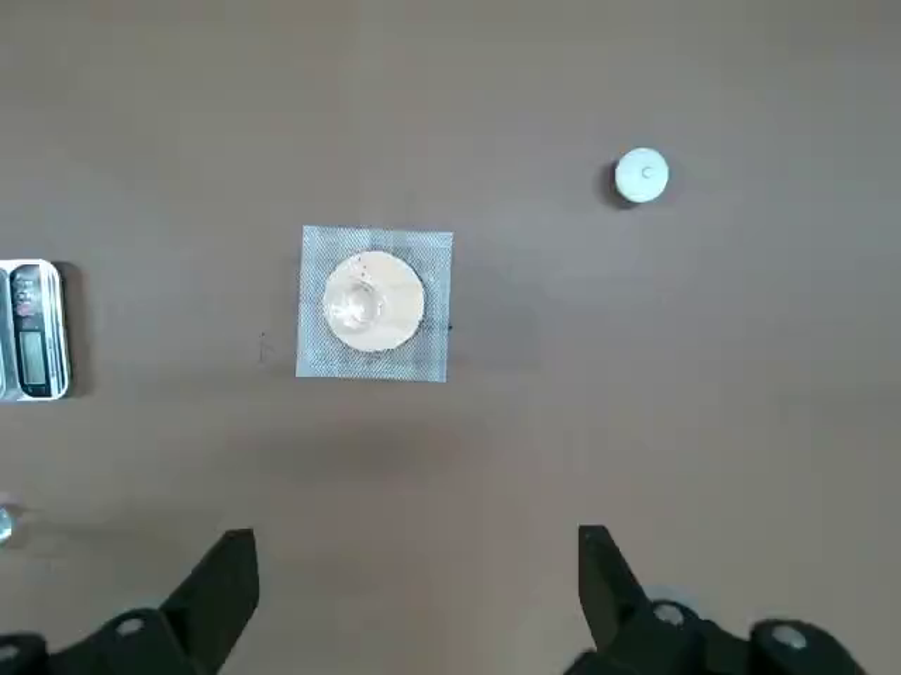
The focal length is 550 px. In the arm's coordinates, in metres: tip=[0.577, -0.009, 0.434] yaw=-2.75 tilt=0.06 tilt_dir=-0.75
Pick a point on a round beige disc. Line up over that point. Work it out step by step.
Round beige disc: pixel (373, 301)
Where the gripper would land: (455, 364)
Gap right in the image ~ -0.064 m
Gap up in the image ~ 0.066 m
Image right, in the arm's axes = (cos(yaw), sin(yaw)) = (cos(-2.75), sin(-2.75)) = (-0.924, -0.382)
Image up, in the arm's axes = (-sin(yaw), cos(yaw)) = (0.382, -0.924)
Move = gap right * image right + gap up * image up = -0.064 * (-0.924, -0.382) + 0.066 * (0.382, -0.924) = (0.084, -0.037) m
Target = tip + move = (0.577, -0.009) + (0.084, -0.037) = (0.661, -0.046) m
Length of the move = sqrt(0.084**2 + (-0.037)**2) = 0.092 m
Lined up already (within 0.02 m)? 0.092 >= 0.02, so no
